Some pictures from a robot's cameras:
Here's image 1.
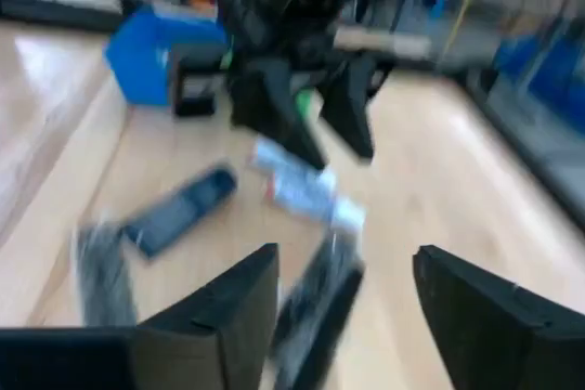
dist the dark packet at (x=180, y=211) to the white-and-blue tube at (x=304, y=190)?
around 11.4 cm
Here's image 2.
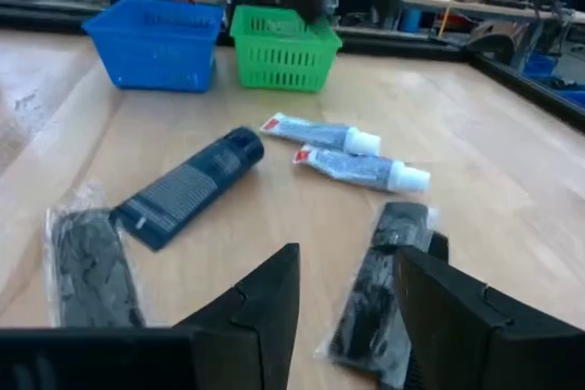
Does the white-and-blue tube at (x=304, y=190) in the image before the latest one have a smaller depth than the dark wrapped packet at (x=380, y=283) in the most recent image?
no
